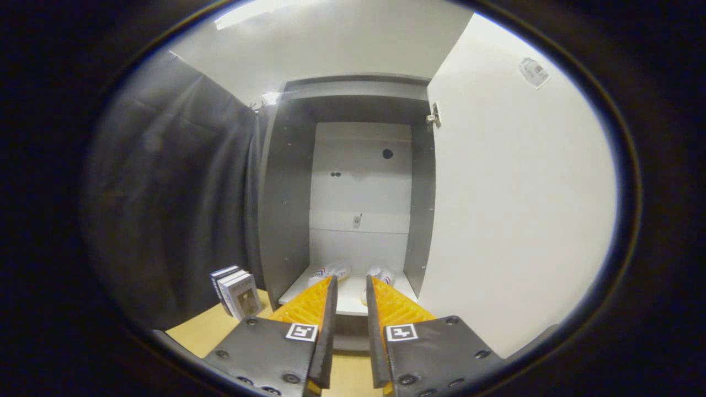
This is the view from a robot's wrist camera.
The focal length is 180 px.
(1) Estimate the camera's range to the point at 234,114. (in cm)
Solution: 65.9 centimeters
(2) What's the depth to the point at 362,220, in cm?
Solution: 53.1 centimeters
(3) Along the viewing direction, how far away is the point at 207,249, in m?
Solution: 0.583 meters
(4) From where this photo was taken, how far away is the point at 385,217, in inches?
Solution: 20.8 inches
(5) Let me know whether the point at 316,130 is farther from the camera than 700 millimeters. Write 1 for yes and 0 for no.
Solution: 0
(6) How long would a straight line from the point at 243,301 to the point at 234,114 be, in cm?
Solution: 100.1 centimeters
